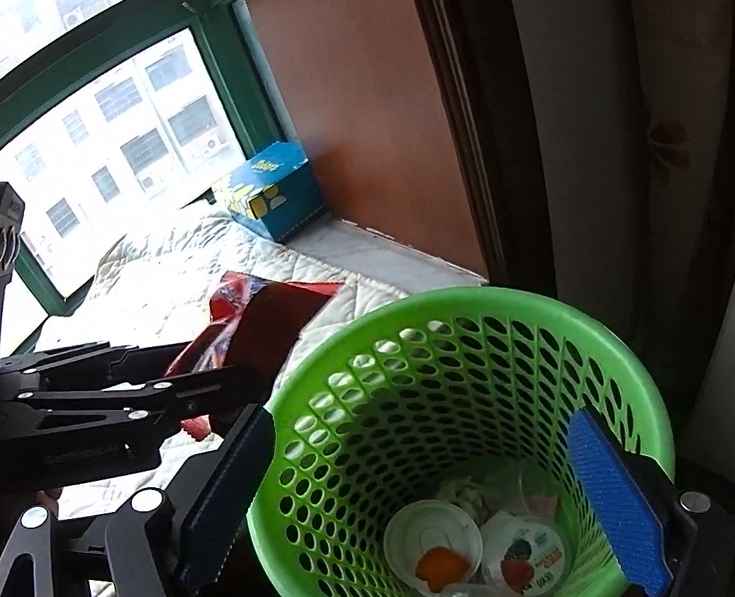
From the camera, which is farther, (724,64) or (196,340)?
(724,64)

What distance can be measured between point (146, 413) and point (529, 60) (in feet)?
1.241

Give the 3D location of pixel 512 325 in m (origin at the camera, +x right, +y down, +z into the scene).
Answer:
(0.112, 0.021, 0.325)

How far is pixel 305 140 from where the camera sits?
1.803ft

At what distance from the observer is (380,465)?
1.331 ft

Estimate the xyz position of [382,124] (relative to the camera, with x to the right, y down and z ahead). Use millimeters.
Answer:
(11, -165, 394)

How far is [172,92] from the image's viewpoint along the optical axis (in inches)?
33.09

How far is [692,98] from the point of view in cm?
37.5

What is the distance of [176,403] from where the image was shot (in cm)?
15.2

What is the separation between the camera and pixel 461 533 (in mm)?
359

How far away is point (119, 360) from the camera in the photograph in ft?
0.656

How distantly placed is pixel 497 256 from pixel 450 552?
0.286m

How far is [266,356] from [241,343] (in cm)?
1.3

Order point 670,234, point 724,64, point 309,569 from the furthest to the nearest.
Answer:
point 670,234, point 724,64, point 309,569

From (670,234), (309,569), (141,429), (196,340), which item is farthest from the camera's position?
(670,234)

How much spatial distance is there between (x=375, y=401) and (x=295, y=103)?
368 millimetres

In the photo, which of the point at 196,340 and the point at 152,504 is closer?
the point at 152,504

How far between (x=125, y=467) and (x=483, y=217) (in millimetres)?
336

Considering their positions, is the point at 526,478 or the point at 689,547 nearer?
the point at 689,547

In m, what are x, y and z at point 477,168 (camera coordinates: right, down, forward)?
(0.089, -0.108, 0.343)

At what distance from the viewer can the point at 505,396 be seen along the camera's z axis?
38.0 cm

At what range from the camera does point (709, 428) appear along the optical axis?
0.553 meters

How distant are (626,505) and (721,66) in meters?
0.527
